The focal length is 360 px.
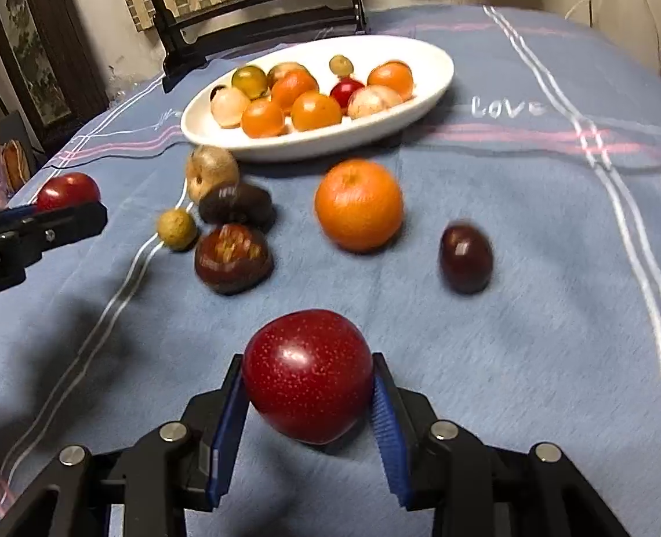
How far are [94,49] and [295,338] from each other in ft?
6.182

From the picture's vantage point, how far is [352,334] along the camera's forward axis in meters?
0.104

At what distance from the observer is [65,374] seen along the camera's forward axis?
0.167 metres

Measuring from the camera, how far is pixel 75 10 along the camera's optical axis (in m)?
0.986

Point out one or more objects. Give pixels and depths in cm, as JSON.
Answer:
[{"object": "dark plum", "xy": [465, 258], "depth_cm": 14.5}, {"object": "tan fruit", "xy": [211, 172], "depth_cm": 21.6}, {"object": "small yellow-green fruit", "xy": [178, 229], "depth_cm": 20.8}, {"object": "dark avocado-like fruit", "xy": [236, 206], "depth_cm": 19.0}, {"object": "brown mangosteen", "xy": [233, 259], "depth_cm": 17.7}]

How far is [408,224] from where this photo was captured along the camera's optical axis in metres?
0.192

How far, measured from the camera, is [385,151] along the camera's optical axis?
0.788ft

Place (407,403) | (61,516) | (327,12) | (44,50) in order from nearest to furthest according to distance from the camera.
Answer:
(61,516) < (407,403) < (327,12) < (44,50)

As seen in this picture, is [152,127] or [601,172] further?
[152,127]

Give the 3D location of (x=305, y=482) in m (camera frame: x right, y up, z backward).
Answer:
(-0.008, -0.078, -0.114)

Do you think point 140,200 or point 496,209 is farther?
point 140,200

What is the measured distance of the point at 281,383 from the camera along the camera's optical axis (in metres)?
0.094

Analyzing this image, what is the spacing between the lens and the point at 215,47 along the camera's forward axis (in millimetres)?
527

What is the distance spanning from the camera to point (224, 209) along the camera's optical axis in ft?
0.627

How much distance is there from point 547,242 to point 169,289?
215 millimetres

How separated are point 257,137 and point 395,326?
19.0 centimetres

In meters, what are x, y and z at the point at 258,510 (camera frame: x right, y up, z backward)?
(-0.025, -0.089, -0.108)
